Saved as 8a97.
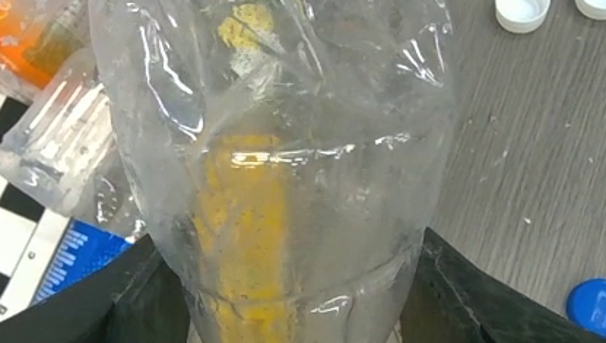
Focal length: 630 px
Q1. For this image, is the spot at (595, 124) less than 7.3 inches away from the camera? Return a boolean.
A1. False

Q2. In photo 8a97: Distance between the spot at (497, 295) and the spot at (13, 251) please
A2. Roughly 15.0 inches

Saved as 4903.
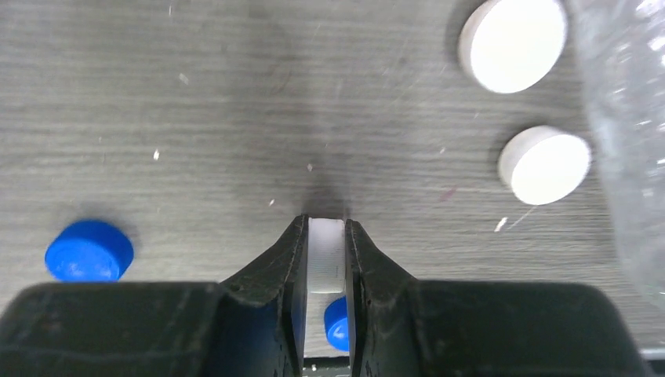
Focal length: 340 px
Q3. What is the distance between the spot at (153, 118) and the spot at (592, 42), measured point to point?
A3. Roughly 6.7 inches

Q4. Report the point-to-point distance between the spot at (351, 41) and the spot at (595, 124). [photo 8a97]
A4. Roughly 12.2 inches

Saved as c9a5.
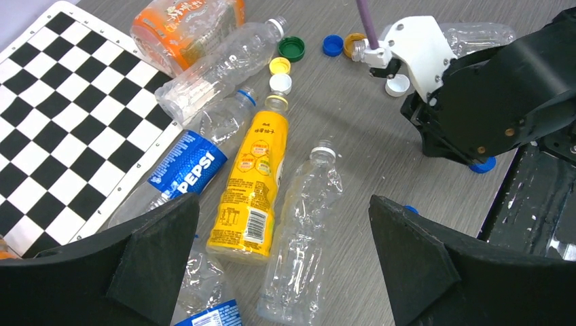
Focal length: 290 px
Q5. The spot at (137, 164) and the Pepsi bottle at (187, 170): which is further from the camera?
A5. The spot at (137, 164)

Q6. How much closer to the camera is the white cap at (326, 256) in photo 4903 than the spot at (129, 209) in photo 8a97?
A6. 7.5 inches

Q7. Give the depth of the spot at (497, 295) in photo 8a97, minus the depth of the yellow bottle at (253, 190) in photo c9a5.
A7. -8.1 inches

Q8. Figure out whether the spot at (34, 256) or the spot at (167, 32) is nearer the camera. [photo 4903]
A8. The spot at (167, 32)

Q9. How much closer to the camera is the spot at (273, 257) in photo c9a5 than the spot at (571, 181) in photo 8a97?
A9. 2.0 inches

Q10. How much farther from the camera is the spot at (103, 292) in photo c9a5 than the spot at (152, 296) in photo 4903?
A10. 1.5 inches

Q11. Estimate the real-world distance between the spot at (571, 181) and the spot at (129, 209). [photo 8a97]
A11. Roughly 9.6 inches

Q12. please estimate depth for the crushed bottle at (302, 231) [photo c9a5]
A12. Roughly 11.9 inches

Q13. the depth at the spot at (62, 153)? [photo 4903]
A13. Roughly 5.1 inches

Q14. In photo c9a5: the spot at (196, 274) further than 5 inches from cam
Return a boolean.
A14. True

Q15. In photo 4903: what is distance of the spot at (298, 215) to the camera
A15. Roughly 6.0 inches

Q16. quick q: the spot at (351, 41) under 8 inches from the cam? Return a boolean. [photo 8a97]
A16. True

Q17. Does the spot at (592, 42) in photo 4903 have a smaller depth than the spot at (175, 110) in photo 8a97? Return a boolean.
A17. False

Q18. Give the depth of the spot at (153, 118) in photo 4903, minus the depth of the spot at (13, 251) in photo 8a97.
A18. -11.0 inches

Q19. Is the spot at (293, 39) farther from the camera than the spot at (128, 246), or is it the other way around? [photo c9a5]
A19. The spot at (293, 39)

